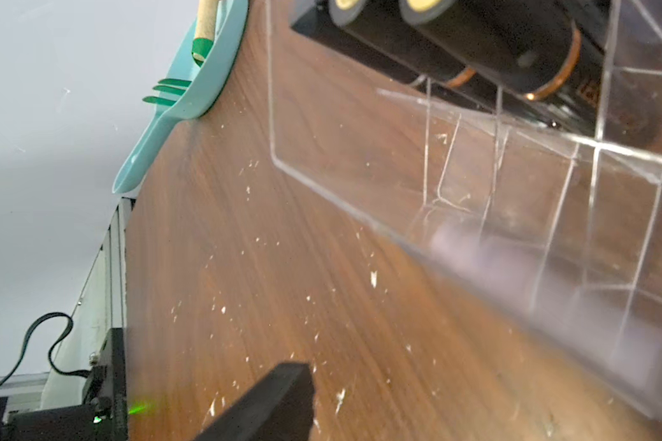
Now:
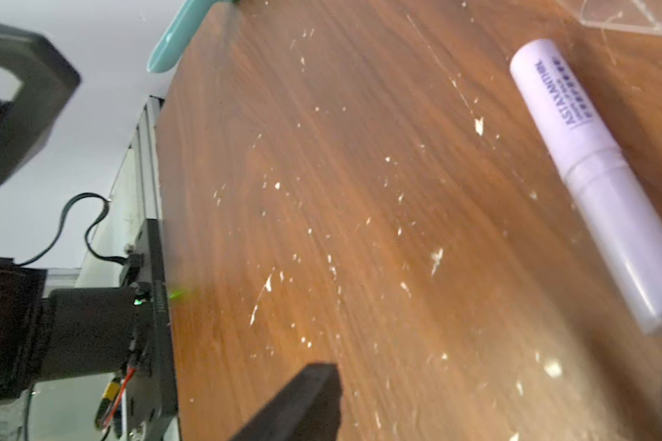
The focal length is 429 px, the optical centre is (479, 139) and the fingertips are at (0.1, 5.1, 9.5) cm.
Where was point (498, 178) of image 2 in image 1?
[385, 330]
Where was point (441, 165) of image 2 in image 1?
[346, 310]
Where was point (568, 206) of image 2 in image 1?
[431, 361]
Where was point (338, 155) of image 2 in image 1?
[271, 288]
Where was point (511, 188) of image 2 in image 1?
[394, 340]
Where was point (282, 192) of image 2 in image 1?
[227, 316]
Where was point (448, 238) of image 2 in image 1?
[349, 380]
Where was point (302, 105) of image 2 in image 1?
[246, 233]
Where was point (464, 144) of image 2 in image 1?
[363, 294]
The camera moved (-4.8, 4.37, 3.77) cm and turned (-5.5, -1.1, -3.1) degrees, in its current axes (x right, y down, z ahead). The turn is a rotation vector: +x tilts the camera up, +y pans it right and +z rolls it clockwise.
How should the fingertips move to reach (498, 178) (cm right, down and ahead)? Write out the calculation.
Same point in image 1: (385, 330)
Lens distortion: small
Without the rotation = (385, 330) rotated by (5.5, 1.1, 3.1) degrees = (388, 277)
Shift in x = 388 - 498 = -110 px
Pixels from centre = 388 - 479 = -91 px
Depth = (focal length × move right - pixels from centre × move ahead) / shift = (429 × (-4.8) - (-91) × 3.77) / (-110) = (-2059.2 - (-343.07)) / (-110) = -1716.13 / (-110) = 15.6 cm
Right of the camera = (x - centre x) × depth / focal length = (498 - 479) × 15.6 / 429 = 0.7 cm
Down from the camera = (y - centre y) × depth / focal length = (178 - 139) × 15.6 / 429 = 1.4 cm
From the fingertips = (right, down, depth) - fingertips = (0.7, 1.4, 15.6) - (0.1, 5.1, 9.5) = (0.6, -3.7, 6.1) cm
If I closed now, would that point be between the fingertips? no
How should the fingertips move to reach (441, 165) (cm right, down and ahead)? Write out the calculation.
Same point in image 1: (346, 310)
Lens distortion: small, but non-square pixels can throw off triangulation
Estimated depth ≈ 17.6 cm
Right of the camera = (x - centre x) × depth / focal length = (441 - 479) × 17.6 / 429 = -1.6 cm
Down from the camera = (y - centre y) × depth / focal length = (165 - 139) × 17.6 / 429 = 1.1 cm
From the fingertips = (right, down, depth) - fingertips = (-1.6, 1.1, 17.6) - (0.1, 5.1, 9.5) = (-1.7, -4.0, 8.1) cm
If I closed now, would that point be between the fingertips? no
